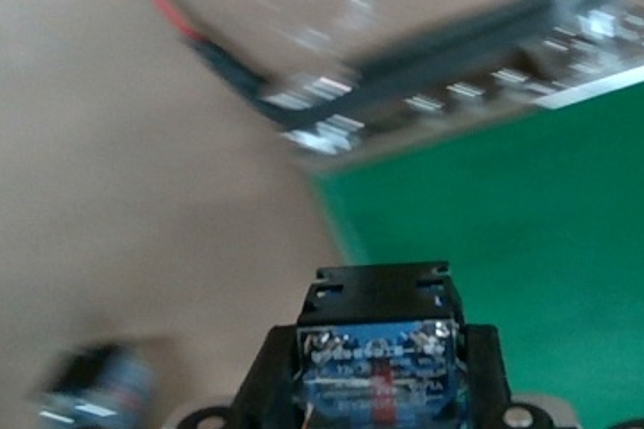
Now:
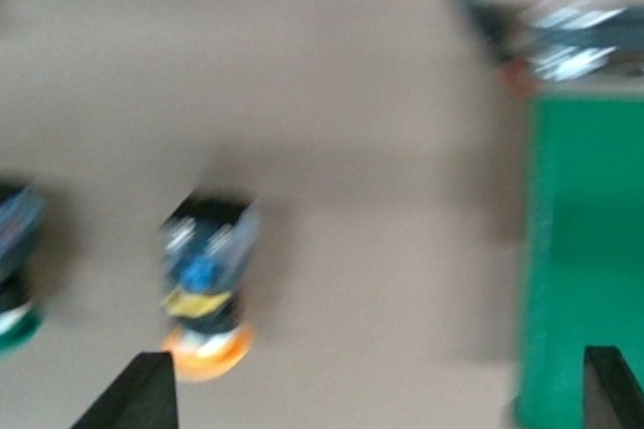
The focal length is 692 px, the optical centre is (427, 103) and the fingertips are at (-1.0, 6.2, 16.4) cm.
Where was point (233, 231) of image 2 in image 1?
[111, 379]
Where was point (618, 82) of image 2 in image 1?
[390, 137]
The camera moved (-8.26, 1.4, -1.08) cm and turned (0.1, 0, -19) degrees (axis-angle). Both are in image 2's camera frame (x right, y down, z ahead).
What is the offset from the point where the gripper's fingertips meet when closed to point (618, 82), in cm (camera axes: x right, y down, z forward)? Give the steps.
In image 1: (390, 137)
Lens distortion: small
Without the rotation = (390, 137) rotated by (-0.1, 0, 19) degrees = (381, 124)
Disparity in x = 381 - 618 = -237 px
Pixels from centre = 381 - 427 = -46 px
Depth = (focal length × move right - pixels from centre × move ahead) / disparity = (692 × (-8.26) - (-46) × (-1.08)) / (-237) = (-5715.92 - 49.68) / (-237) = -5765.6 / (-237) = 24.3 cm
Right of the camera = (x - centre x) × depth / focal length = (618 - 427) × 24.3 / 692 = 6.7 cm
Down from the camera = (y - centre y) × depth / focal length = (82 - 103) × 24.3 / 692 = -0.7 cm
Offset = (right, down, depth) - fingertips = (6.7, -0.7, 24.3) - (-1.0, 6.2, 16.4) = (7.7, -6.9, 7.9) cm
Would the fingertips close on that exact spot? no
